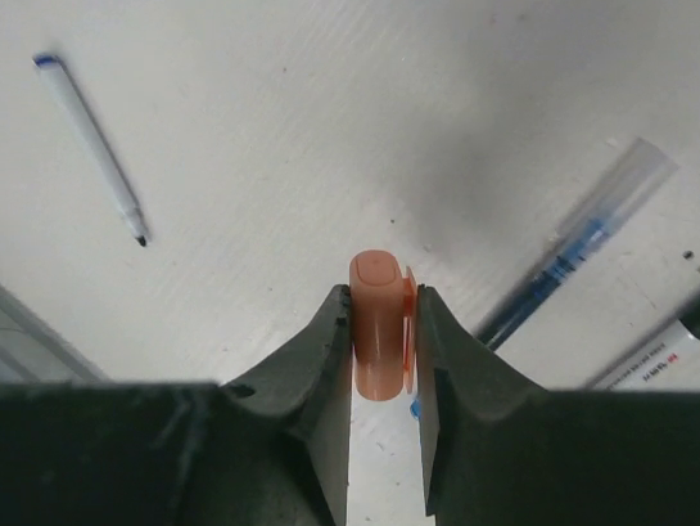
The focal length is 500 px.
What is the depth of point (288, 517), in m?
0.068
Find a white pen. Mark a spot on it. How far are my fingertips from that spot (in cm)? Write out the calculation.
Where the fingertips would meet: at (387, 298), depth: about 14.9 cm
White pen: at (52, 71), depth: about 20.7 cm
Forward = object depth - fingertip depth = 20.7 - 14.9 = 5.8 cm
Right of the fingertips: about -14.1 cm
Down from the fingertips: about -8.8 cm
Distance = sqrt(forward^2 + right^2 + down^2) = sqrt(5.8^2 + (-14.1)^2 + (-8.8)^2) = 17.6 cm
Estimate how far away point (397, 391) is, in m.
0.146
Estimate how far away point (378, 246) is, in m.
0.203
